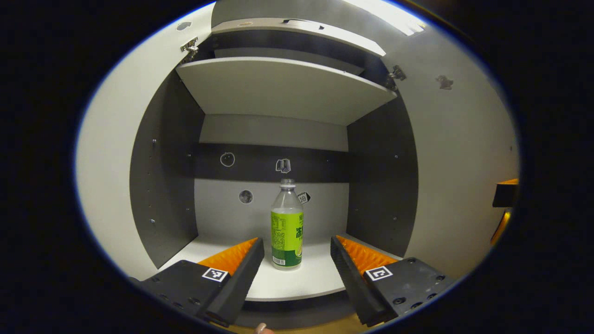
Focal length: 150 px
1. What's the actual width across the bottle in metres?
0.058 metres
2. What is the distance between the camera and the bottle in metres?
0.237 metres
